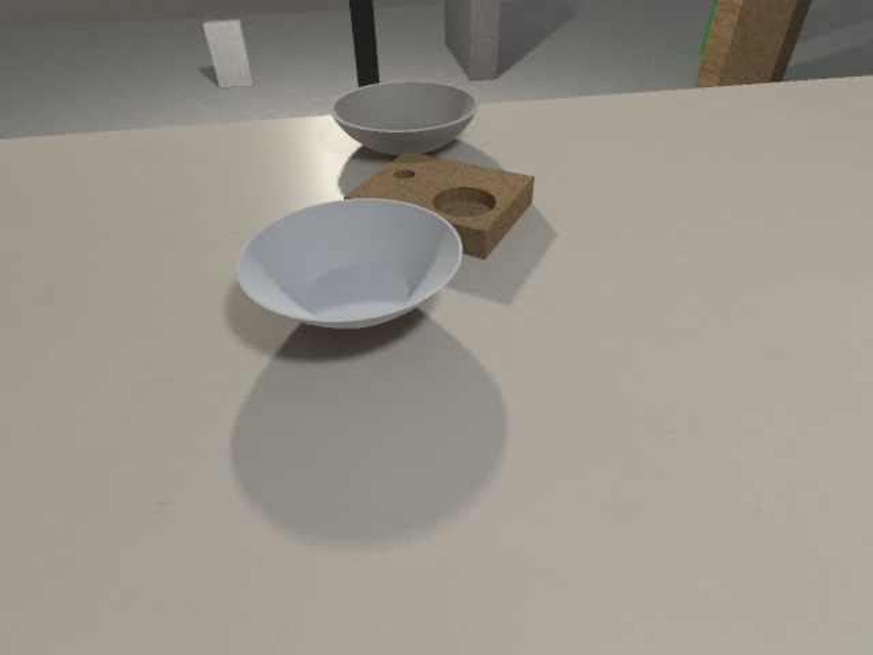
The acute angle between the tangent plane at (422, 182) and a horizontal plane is 1 deg.
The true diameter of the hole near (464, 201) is 0.033 metres.
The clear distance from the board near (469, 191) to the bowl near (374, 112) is 0.009 metres.
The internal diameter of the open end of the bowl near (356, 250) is 0.091 metres.
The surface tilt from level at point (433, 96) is 56 deg.
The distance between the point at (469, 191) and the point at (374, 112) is 0.149 metres.
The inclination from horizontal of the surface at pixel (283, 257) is 44 deg.
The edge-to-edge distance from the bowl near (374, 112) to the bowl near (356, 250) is 0.089 metres.
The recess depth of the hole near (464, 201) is 0.008 metres.
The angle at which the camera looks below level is 40 deg.
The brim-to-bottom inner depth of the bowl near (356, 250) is 0.022 metres.
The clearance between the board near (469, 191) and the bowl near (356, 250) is 0.016 metres.
